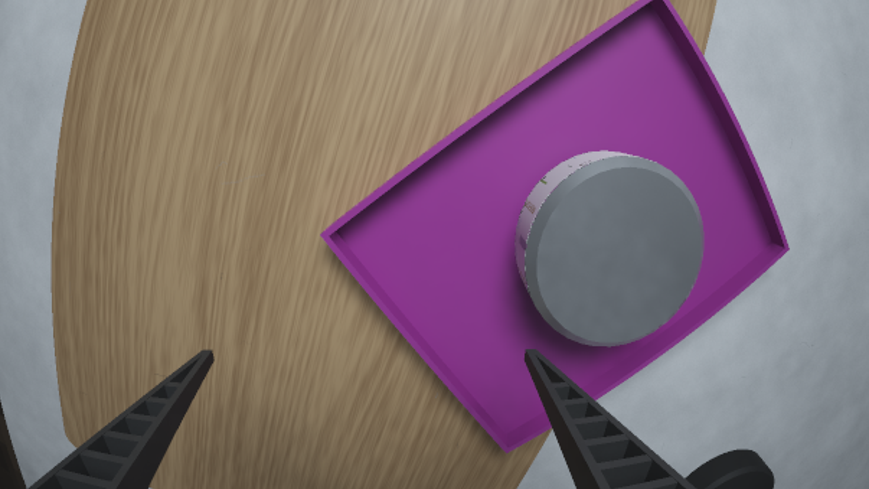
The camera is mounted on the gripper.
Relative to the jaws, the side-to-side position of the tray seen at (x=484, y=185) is 5.1 centimeters right.
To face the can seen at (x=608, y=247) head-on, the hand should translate 9.7 centimeters right and 2.6 centimeters up.
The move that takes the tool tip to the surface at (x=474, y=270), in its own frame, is 4.8 centimeters right, 0.2 centimeters up and 7.4 centimeters forward.
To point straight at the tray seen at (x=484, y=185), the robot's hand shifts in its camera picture up.
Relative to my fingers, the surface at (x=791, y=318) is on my right.
